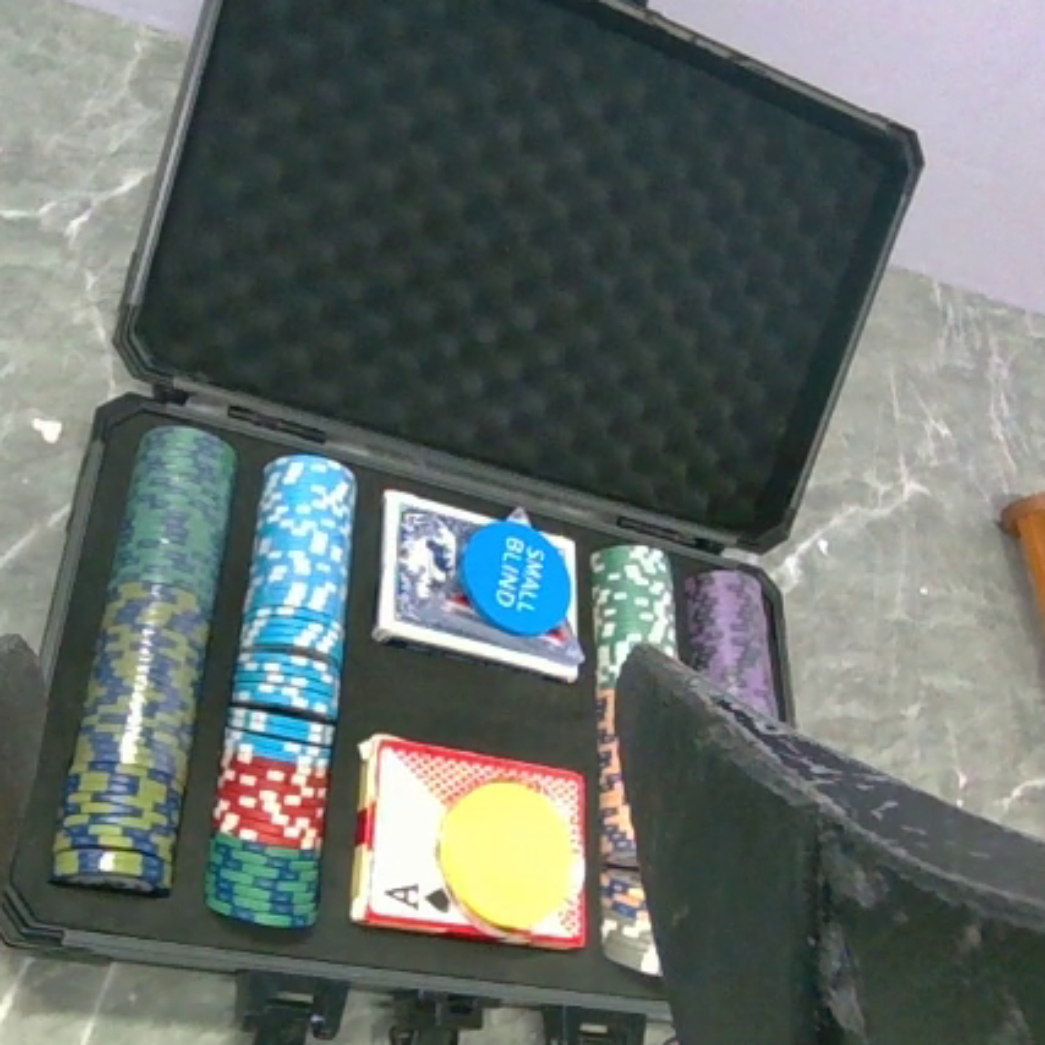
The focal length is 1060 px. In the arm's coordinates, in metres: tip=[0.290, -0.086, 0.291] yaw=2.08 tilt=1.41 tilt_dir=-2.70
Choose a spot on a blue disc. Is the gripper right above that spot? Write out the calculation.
Blue disc: pixel (512, 566)
Spot straight below the gripper: (69, 915)
Offset right in the picture ≈ 0.152 m
Offset up in the picture ≈ 0.143 m
Picture right, in the arm's axes = (cos(yaw), sin(yaw)) = (cos(2.08), sin(2.08)) = (-0.487, 0.873)
Picture up, in the arm's axes = (-sin(yaw), cos(yaw)) = (-0.873, -0.487)
Move = offset right × picture right + offset up × picture up = 0.152 × (-0.487, 0.873) + 0.143 × (-0.873, -0.487) = (-0.199, 0.063) m
New position = tip + move = (0.290, -0.086) + (-0.199, 0.063) = (0.091, -0.023) m
Distance to move = √((-0.199)² + 0.063²) = 0.209 m
Lined up (within 0.02 m)? 0.209 ≥ 0.02, so no
